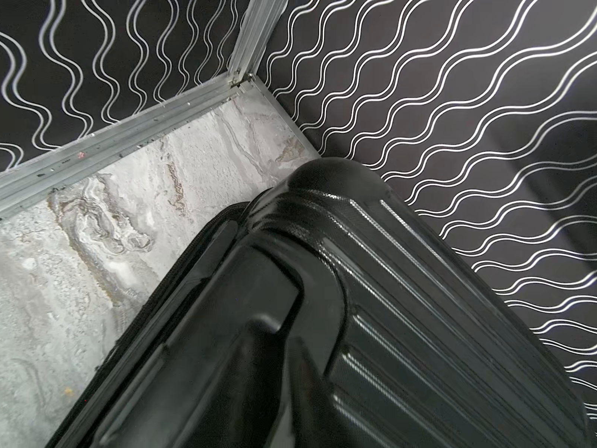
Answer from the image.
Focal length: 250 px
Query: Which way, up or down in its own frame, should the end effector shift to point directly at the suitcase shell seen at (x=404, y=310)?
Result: Move the gripper down.
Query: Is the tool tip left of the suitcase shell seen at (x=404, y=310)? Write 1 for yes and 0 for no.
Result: 1
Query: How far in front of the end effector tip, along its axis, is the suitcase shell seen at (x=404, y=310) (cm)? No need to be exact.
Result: Something like 5 cm.
